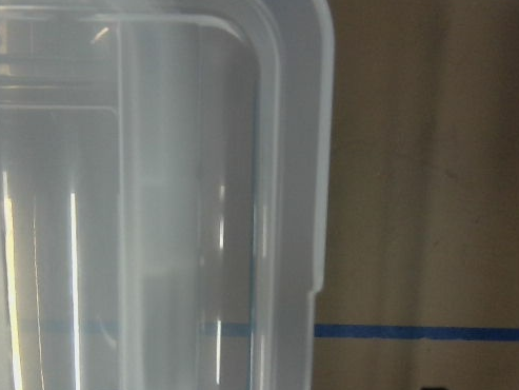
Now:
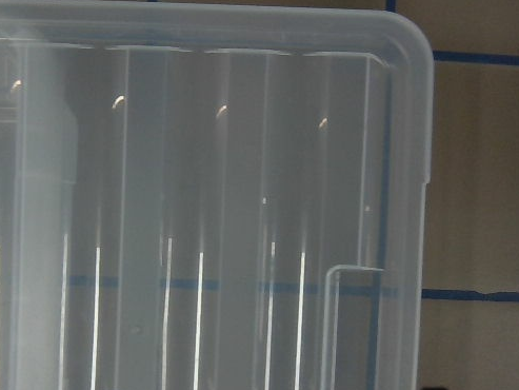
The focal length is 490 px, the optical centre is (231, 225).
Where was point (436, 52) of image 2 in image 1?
out of view
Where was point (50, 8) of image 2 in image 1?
out of view
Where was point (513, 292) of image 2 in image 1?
out of view
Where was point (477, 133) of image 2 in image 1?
out of view
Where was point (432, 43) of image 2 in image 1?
out of view
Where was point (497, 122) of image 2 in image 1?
out of view
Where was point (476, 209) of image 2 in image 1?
out of view
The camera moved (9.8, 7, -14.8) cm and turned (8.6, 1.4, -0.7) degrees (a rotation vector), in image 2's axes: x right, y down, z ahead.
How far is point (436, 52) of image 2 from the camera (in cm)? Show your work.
In image 1: out of view, so can't triangulate
Depth ≈ 49.1 cm
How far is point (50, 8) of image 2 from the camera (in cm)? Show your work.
In image 1: out of view, so can't triangulate
Depth ≈ 29.4 cm
